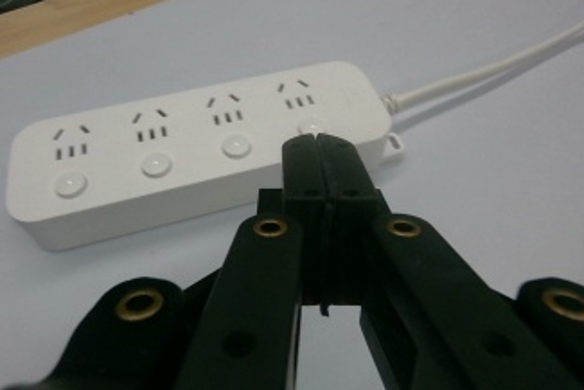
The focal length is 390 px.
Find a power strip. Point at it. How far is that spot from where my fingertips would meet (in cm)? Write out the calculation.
Where the fingertips would meet: pixel (304, 168), depth ≈ 10.8 cm
Power strip: pixel (126, 168), depth ≈ 19.7 cm
Forward = object depth − fingertip depth = 19.7 − 10.8 = 8.9 cm
Right of the fingertips ≈ -8.6 cm
Down from the fingertips ≈ -0.4 cm
Distance = √(forward² + right² + down²) = √(8.9² + (-8.6)² + (-0.4)²) = 12.4 cm
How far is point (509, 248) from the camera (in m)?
0.208
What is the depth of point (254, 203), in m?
0.225
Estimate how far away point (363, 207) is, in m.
0.083
